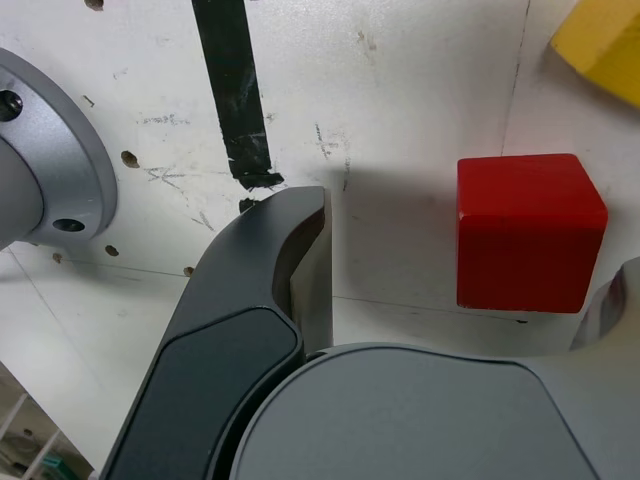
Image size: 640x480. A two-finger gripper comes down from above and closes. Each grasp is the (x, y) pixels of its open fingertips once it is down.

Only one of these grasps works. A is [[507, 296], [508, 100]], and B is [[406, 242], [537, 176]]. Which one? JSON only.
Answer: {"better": "A", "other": "finger_hits_object"}

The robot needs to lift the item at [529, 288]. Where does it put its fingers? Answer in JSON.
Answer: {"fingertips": [[393, 193], [627, 229]]}

